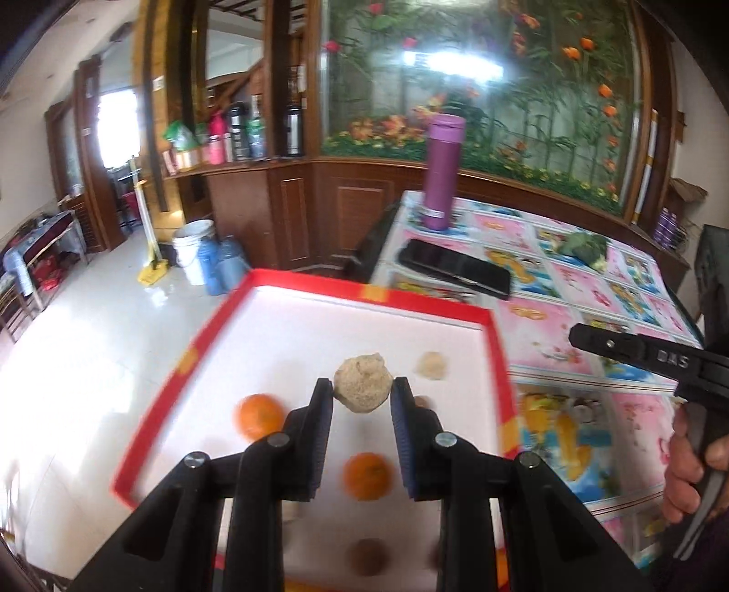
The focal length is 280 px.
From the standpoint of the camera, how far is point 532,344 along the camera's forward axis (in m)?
0.28

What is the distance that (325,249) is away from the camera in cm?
160.6

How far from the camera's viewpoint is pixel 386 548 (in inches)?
4.97

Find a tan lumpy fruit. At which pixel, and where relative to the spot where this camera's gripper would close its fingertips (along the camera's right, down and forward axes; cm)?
(362, 378), offset (0.1, -0.7, -1.2)

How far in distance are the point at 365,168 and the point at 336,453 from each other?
133.0 cm

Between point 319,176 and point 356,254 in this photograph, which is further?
point 319,176

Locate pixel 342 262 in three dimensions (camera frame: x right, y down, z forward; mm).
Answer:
(-106, -306, 1632)

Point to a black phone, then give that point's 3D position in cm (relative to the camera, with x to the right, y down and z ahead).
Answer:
(455,268), at (13.2, -6.2, 36.8)

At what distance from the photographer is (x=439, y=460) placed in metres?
0.07

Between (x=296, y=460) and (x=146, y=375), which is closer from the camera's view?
(x=296, y=460)

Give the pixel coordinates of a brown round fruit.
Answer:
(368, 555)

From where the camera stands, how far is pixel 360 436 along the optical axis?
0.614 ft

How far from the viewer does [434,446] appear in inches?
2.93

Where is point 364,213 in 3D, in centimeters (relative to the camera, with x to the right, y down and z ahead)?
(2.0, -52.6, 140.6)

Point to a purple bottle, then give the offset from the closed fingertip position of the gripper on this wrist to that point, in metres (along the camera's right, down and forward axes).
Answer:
[442, 173], offset (0.145, -0.284, 0.306)

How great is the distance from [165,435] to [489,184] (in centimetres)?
139.7

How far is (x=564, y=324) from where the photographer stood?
0.989 ft

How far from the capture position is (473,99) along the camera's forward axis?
0.95 m

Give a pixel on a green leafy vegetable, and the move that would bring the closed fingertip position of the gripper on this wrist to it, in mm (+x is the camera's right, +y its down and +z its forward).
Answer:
[585,248], offset (470, -172, 302)

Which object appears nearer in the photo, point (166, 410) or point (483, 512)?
point (483, 512)

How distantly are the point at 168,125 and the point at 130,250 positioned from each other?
1.71 meters

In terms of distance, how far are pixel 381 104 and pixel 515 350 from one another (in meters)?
1.33

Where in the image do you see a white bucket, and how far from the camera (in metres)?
[193, 248], 1.451 metres
